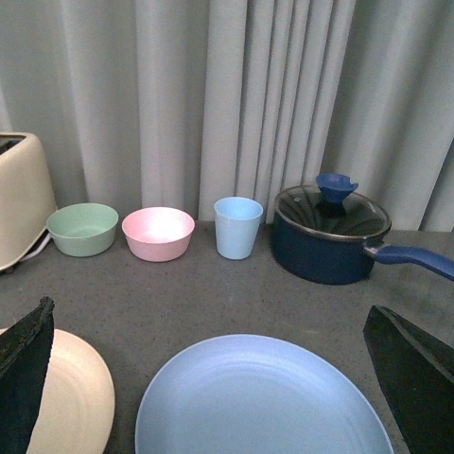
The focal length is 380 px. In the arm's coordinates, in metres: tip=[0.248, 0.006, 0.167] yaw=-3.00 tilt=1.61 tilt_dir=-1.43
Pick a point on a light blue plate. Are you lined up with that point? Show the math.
Light blue plate: at (265, 398)
Where the gripper would land if it went straight down: below the picture
Error right in the picture ~ 0.075 m
Error up in the picture ~ 0.180 m
Picture right, in the arm's axes = (cos(yaw), sin(yaw)) = (cos(-3.00), sin(-3.00)) = (-0.990, -0.141)
Picture up, in the arm's axes = (-sin(yaw), cos(yaw)) = (0.141, -0.990)
Move = error right * picture right + error up * picture up = 0.075 * (-0.990, -0.141) + 0.180 * (0.141, -0.990) = (-0.049, -0.189) m
Goal = tip + move = (0.248, 0.006) + (-0.049, -0.189) = (0.199, -0.183) m
Length of the move = sqrt((-0.049)**2 + (-0.189)**2) = 0.195 m
Lined up (within 0.02 m)? 0.195 >= 0.02, so no
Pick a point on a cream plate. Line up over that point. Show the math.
Cream plate: at (76, 383)
Where the gripper would land if it went straight down: below the picture
Error right in the picture ~ -0.118 m
Error up in the picture ~ 0.191 m
Picture right, in the arm's axes = (cos(yaw), sin(yaw)) = (cos(-3.00), sin(-3.00)) = (-0.990, -0.141)
Picture up, in the arm's axes = (-sin(yaw), cos(yaw)) = (0.141, -0.990)
Move = error right * picture right + error up * picture up = -0.118 * (-0.990, -0.141) + 0.191 * (0.141, -0.990) = (0.144, -0.172) m
Goal = tip + move = (0.248, 0.006) + (0.144, -0.172) = (0.392, -0.166) m
Length of the move = sqrt(0.144**2 + (-0.172)**2) = 0.224 m
Lined up before the move (within 0.02 m)? 0.224 >= 0.02, so no
